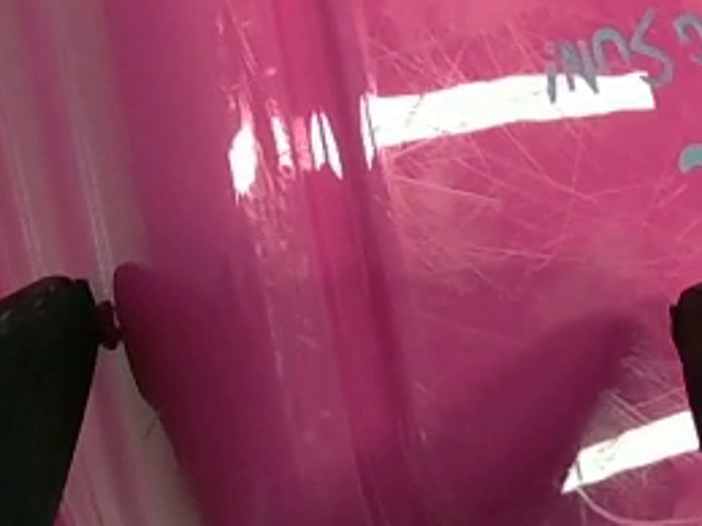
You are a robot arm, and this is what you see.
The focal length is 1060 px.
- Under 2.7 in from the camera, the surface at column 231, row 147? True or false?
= false
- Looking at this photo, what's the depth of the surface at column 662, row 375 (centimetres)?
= 15.6
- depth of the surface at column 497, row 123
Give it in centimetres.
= 14.8
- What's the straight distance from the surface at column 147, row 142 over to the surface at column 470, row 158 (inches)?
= 1.7
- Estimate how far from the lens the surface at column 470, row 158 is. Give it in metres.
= 0.145
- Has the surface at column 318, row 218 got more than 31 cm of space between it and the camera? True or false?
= false
